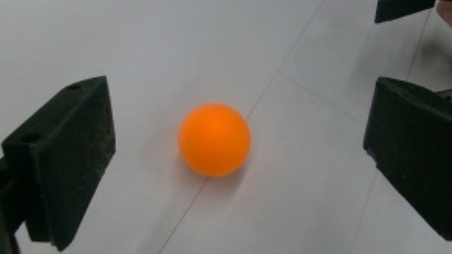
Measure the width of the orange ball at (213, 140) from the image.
0.039 m
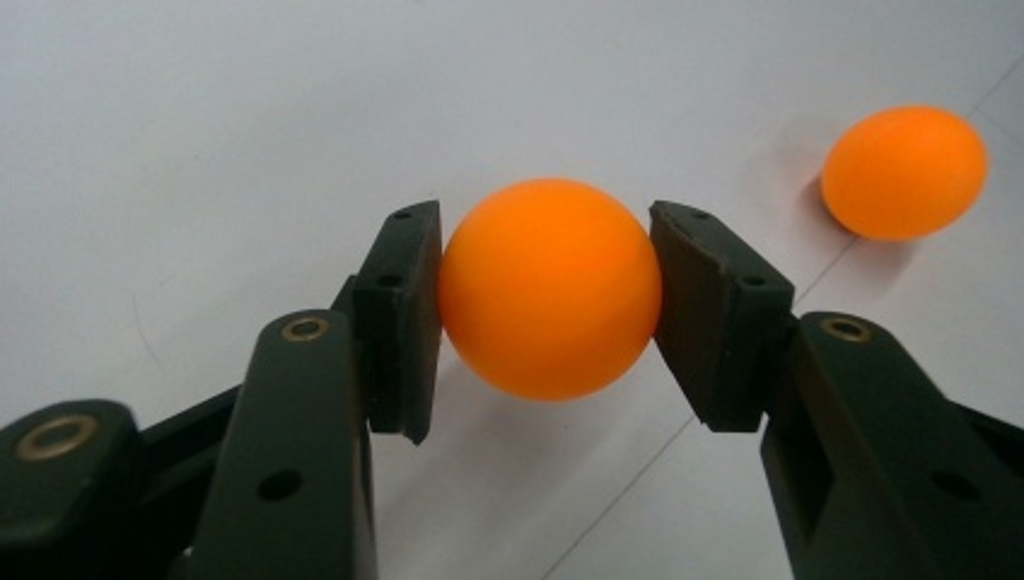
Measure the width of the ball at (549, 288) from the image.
0.040 m
